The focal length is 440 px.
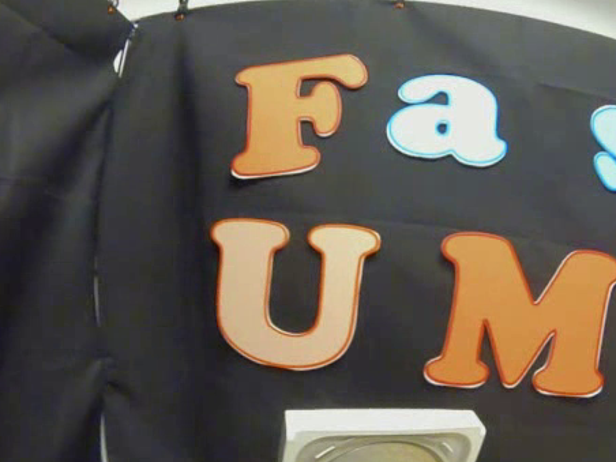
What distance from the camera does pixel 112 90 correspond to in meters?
0.964

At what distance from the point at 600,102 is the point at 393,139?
0.472 meters

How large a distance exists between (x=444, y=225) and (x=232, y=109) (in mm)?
516

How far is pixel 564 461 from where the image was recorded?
614 mm

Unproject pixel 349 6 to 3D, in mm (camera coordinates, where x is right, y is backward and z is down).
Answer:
(87, -915, -622)

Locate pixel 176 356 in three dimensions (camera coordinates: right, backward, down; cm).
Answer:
(-28.4, -85.9, 29.2)

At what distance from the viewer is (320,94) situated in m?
0.866

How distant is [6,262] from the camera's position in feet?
2.084

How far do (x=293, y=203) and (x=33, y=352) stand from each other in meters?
0.588

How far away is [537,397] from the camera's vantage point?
654 mm

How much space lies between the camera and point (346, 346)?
745mm

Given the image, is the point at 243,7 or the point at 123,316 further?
the point at 243,7

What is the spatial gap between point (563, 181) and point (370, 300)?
0.455 metres

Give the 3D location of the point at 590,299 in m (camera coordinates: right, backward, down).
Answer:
(0.513, -0.664, 0.115)

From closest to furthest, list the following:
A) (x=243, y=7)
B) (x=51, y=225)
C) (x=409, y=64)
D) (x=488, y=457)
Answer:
(x=488, y=457) → (x=51, y=225) → (x=409, y=64) → (x=243, y=7)

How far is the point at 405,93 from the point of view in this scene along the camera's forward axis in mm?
833

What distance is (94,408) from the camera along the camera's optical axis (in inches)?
30.79

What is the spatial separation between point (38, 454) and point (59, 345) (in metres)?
0.249

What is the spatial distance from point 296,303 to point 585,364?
0.559m

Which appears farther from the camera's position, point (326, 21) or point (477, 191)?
point (326, 21)

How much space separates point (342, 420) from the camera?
1.251 feet

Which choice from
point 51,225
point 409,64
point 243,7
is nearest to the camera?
point 51,225

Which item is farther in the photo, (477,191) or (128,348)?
(128,348)
